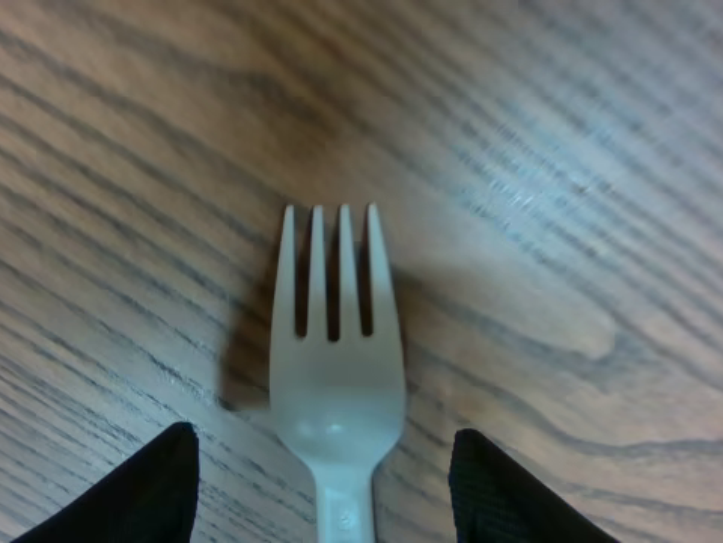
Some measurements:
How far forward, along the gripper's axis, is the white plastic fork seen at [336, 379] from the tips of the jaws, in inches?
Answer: About 0.3 in
